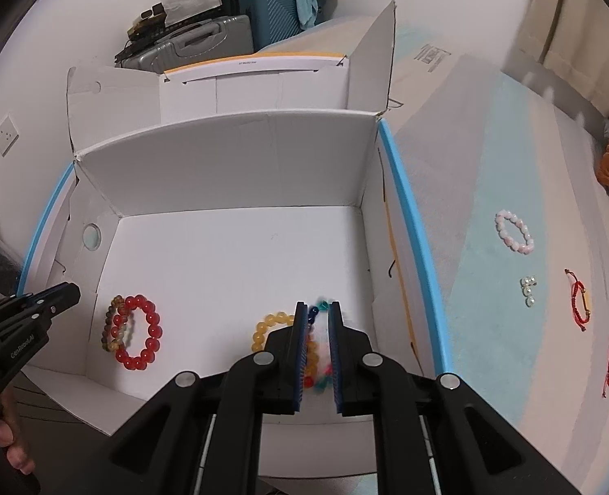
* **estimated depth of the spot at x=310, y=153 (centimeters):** 21.9
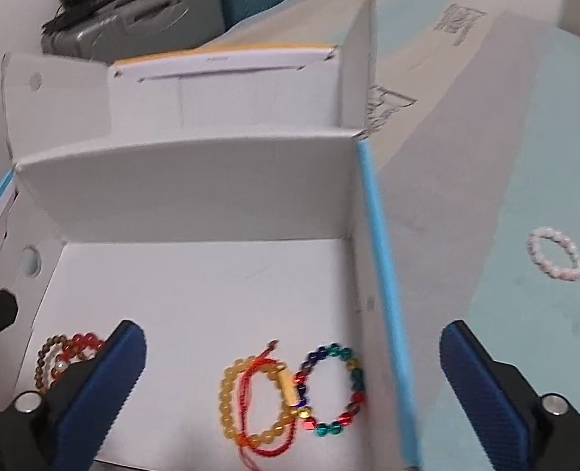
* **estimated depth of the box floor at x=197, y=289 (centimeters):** 33.2
